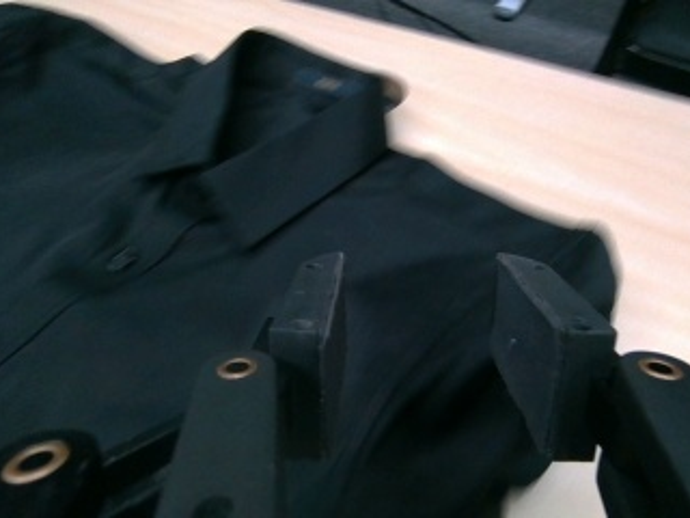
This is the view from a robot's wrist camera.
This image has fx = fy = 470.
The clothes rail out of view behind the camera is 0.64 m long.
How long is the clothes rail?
0.64 m
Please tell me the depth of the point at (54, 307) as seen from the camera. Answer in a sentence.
The z-distance from the camera to the point at (54, 307) is 22.7 centimetres.
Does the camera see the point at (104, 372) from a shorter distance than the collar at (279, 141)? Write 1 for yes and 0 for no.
1
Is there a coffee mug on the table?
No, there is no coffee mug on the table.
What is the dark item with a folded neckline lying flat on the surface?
It is a black button-up shirt.
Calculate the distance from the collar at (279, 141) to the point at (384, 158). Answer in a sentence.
The vector from the collar at (279, 141) to the point at (384, 158) has a length of 6.8 centimetres.
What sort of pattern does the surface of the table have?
Pale, faint wood grain
